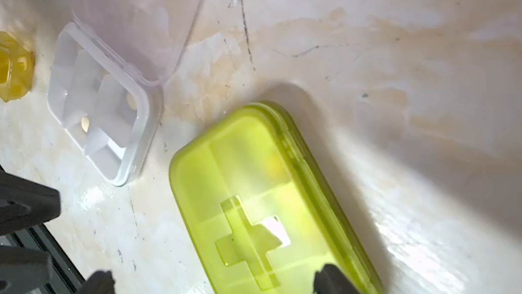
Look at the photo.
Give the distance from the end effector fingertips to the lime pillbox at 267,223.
55 mm
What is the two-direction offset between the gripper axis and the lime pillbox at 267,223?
right 21 mm, down 23 mm
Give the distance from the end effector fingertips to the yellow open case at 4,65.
276 mm
